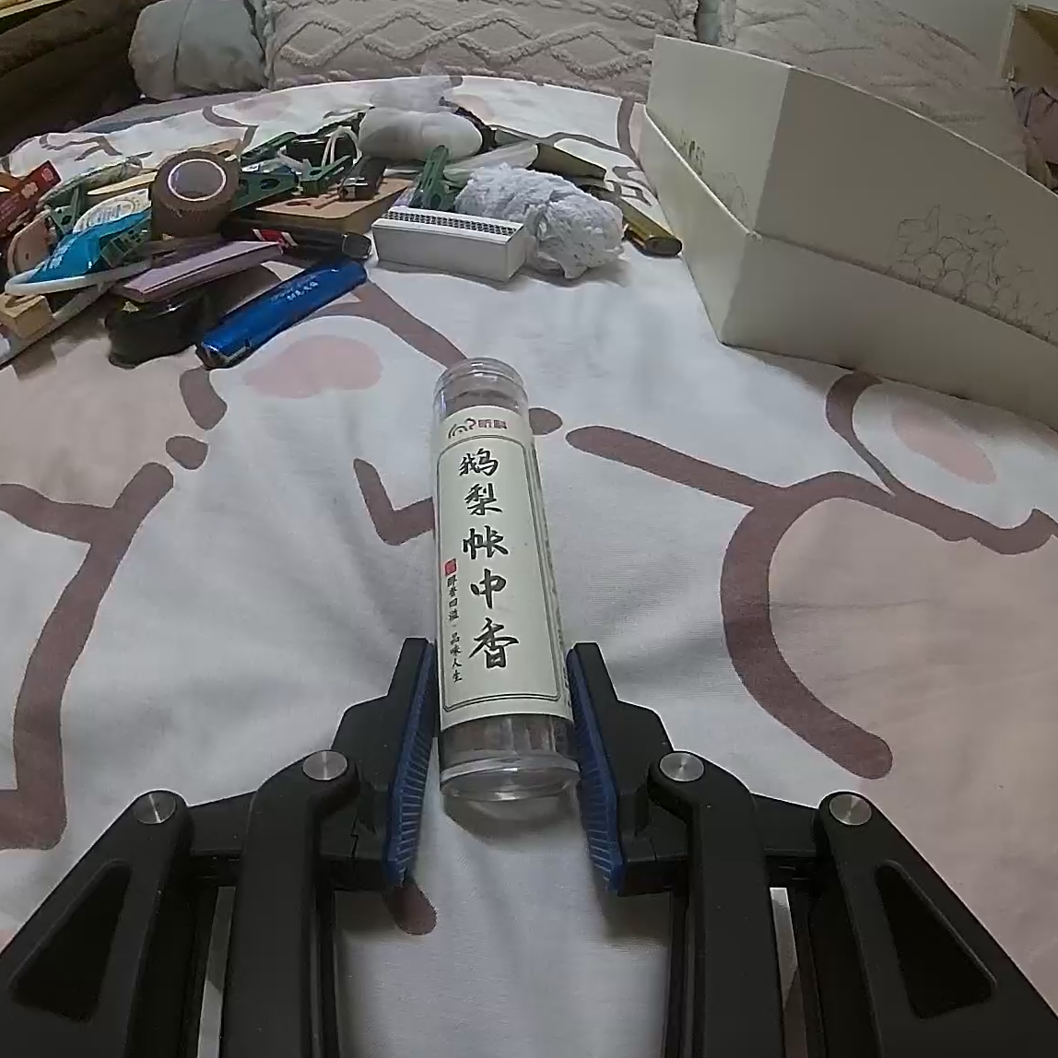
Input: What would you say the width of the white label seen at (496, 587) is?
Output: 0.8 inches.
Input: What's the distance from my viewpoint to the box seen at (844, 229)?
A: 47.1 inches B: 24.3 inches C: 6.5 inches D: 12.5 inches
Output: C
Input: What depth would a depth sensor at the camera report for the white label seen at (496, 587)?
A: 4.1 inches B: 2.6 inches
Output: A
